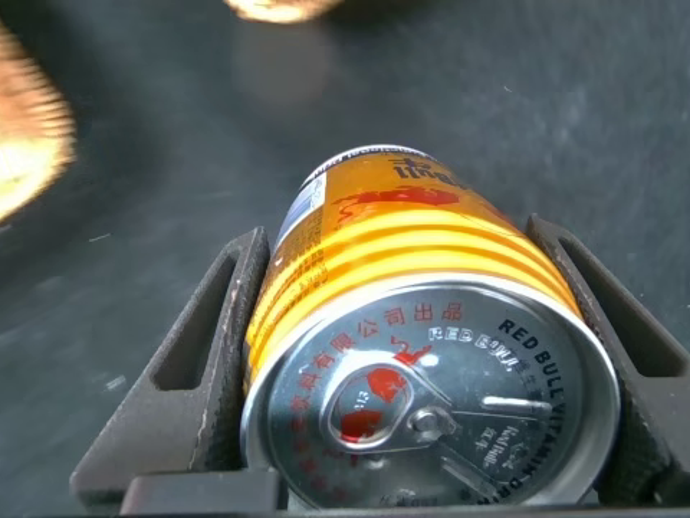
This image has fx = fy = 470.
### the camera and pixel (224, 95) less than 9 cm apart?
No.

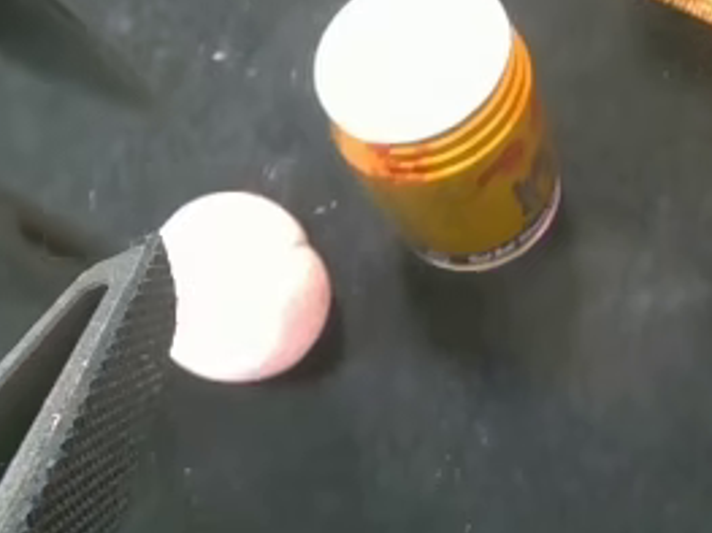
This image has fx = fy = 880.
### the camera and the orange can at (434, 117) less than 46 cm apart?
Yes.

